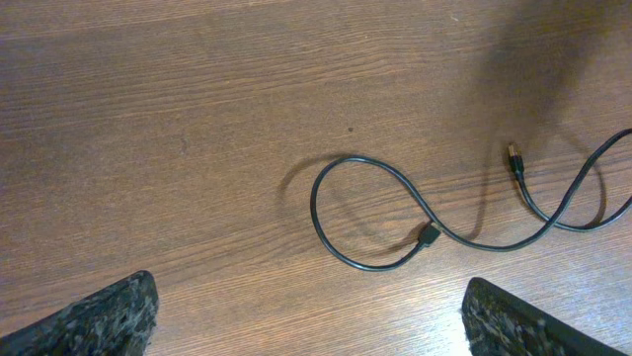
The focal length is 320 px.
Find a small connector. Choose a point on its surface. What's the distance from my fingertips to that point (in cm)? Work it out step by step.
Where the fingertips would meet: at (313, 292), depth: about 9.5 cm
Small connector: at (431, 231), depth: about 33.3 cm
Forward = object depth - fingertip depth = 33.3 - 9.5 = 23.8 cm
Right of the fingertips: about 12.0 cm
Down from the fingertips: about 2.2 cm
Total distance = sqrt(forward^2 + right^2 + down^2) = sqrt(23.8^2 + 12.0^2 + 2.2^2) = 26.7 cm
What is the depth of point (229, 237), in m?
0.32
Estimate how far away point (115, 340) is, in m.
0.08
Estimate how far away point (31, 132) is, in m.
0.32
